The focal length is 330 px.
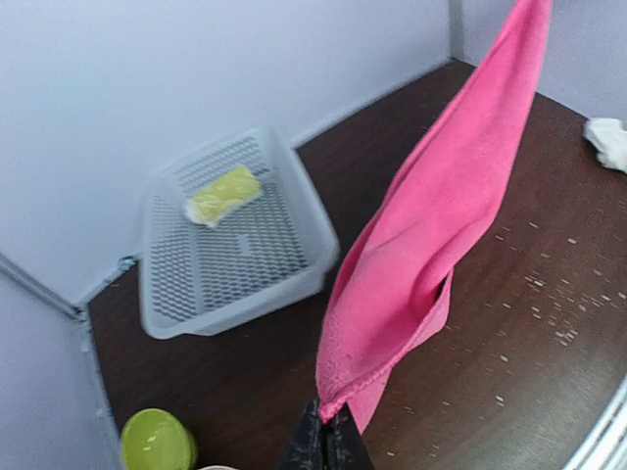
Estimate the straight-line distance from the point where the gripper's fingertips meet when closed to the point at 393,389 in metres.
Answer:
0.306

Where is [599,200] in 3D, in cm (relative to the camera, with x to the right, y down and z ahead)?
(47.9, -7.8, 42.8)

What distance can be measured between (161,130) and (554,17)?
0.866 meters

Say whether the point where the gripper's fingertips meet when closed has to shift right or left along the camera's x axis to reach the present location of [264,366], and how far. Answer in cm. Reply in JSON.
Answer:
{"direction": "left", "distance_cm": 7.8}

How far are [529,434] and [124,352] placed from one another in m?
0.607

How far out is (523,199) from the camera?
1.535 feet

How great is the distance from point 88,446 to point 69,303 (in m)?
0.327

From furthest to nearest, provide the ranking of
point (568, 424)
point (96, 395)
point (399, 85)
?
point (399, 85) > point (96, 395) > point (568, 424)

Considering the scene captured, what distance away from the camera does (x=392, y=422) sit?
1.114 ft

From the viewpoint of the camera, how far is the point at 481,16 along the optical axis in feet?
2.152

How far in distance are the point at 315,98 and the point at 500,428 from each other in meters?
0.674

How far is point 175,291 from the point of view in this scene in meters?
0.453

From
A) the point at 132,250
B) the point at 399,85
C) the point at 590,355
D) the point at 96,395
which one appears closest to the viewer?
the point at 590,355

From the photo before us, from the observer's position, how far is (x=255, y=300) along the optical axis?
35.7cm

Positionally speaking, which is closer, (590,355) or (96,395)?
(590,355)

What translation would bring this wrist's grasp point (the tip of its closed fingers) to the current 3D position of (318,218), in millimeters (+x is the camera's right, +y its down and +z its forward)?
(-5, -85, 305)

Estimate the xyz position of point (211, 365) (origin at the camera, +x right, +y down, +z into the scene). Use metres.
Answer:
(-0.158, 0.171, 0.431)

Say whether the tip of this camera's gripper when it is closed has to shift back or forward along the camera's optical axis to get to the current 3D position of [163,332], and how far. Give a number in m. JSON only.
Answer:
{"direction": "forward", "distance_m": 0.262}

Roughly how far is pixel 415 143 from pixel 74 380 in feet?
2.604

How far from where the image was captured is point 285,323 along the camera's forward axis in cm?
44.5

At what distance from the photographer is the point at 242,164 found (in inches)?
23.27

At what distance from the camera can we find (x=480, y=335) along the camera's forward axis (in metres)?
0.372

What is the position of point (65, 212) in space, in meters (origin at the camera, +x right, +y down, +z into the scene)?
(-0.472, -0.059, 0.479)

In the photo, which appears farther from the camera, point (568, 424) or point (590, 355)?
point (590, 355)

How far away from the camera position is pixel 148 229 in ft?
1.545

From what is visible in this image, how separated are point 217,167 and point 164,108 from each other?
0.151 m

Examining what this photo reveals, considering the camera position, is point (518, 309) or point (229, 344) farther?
point (229, 344)
